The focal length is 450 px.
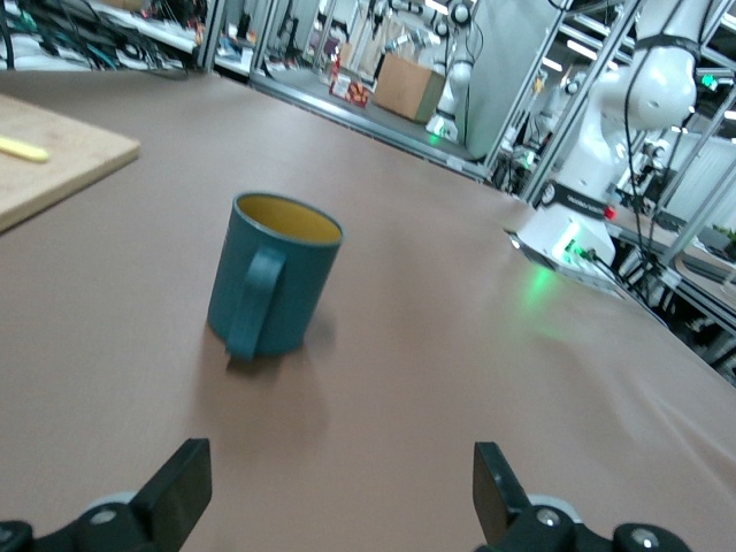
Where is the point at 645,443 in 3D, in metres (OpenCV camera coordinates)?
(0.260, 0.154, 0.419)

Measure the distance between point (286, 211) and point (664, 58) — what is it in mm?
769

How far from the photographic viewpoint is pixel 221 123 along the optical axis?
89.7 cm

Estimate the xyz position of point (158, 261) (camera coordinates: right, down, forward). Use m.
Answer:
(-0.180, -0.016, 0.375)

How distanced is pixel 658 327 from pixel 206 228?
0.790 meters

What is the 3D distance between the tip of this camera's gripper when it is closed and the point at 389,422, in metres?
0.153

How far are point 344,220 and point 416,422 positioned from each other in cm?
39.6

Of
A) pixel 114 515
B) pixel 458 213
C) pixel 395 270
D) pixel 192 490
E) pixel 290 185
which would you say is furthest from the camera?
pixel 458 213

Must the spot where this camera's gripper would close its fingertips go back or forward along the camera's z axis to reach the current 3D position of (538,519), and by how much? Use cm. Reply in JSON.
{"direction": "back", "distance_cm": 6.1}

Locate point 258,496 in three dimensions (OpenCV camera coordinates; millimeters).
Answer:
(-57, 109, 224)

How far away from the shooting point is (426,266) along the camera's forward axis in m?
0.622

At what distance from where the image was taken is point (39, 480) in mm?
192

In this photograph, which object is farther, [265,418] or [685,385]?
[685,385]

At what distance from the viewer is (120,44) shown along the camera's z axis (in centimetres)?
113.0

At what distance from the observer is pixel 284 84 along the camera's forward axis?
188.6 cm

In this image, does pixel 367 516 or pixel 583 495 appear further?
pixel 583 495

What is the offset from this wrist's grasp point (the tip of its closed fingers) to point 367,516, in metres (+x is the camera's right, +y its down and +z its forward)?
(0.008, 0.064, 0.073)

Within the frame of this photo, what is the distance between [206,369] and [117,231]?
0.607 ft

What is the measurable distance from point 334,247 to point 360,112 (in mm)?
1912

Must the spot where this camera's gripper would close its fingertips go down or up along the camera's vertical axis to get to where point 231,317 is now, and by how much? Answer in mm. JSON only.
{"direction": "up", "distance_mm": 37}

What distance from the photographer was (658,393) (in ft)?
1.746

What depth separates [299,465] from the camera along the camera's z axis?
250mm

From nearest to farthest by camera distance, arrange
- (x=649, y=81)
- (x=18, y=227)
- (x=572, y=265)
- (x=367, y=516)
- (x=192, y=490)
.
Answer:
(x=192, y=490) → (x=367, y=516) → (x=18, y=227) → (x=649, y=81) → (x=572, y=265)

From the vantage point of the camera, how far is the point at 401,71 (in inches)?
104.90

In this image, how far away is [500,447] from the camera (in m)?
0.331

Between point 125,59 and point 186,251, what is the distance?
1005mm

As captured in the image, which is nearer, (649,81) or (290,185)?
(290,185)
